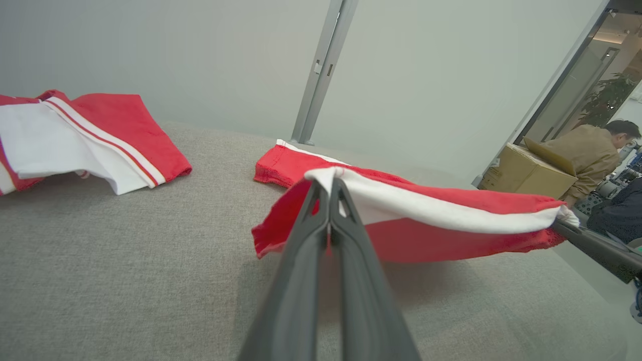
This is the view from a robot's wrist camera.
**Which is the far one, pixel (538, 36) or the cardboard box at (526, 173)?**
the cardboard box at (526, 173)

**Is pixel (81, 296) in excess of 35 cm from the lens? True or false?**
false

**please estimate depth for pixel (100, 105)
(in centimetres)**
26.1 cm

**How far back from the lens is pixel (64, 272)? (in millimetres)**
155 mm

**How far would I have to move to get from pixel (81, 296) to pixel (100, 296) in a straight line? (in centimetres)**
1.1 cm

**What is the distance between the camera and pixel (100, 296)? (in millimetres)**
153 mm

